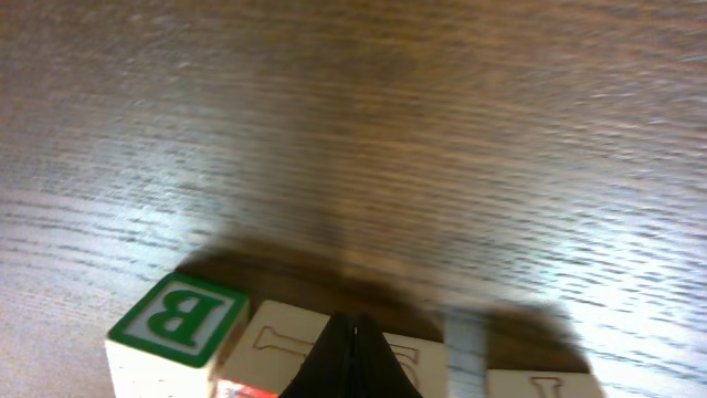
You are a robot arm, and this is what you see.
1. Any idea how far point (44,227) is from point (128,357) (centimetres)? Number only.
6.6
2. Find the green-B block. Give the pixel, then the depth in centimetres. Not visible? Then just say 'none'.
(178,322), 10.5 cm
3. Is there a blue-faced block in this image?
No
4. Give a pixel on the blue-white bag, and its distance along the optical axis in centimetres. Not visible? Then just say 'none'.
none
